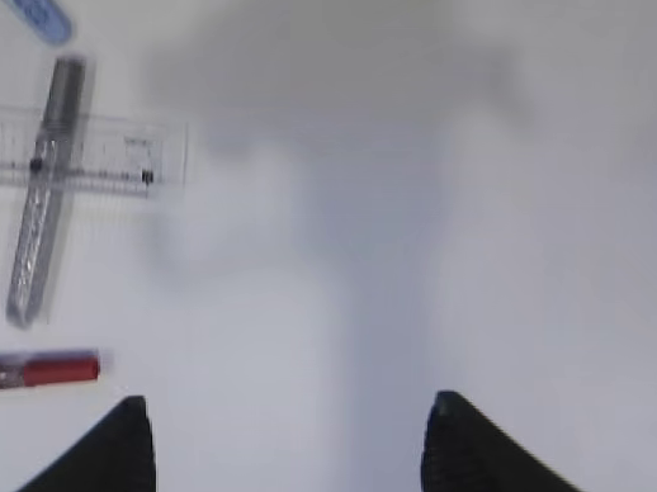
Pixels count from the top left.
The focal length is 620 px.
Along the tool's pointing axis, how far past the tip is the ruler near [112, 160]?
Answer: 19.5 cm
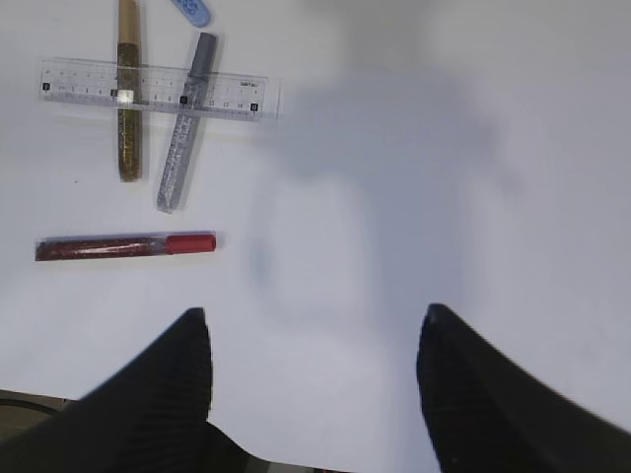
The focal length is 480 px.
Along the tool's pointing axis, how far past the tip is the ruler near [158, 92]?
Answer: 26.2 cm
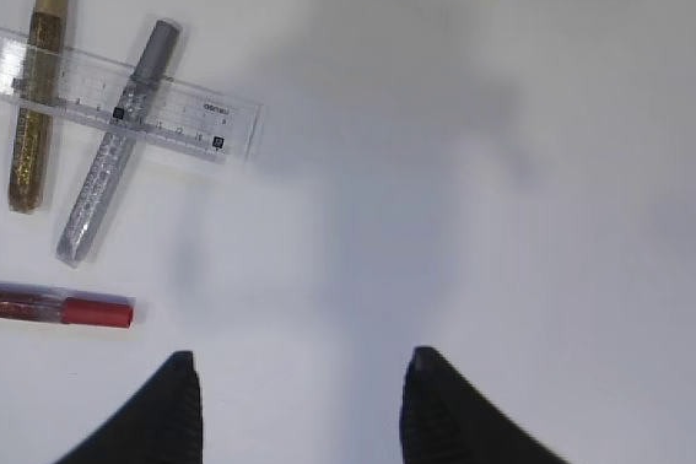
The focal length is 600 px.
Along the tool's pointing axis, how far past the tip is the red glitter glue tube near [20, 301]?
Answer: 16.9 cm
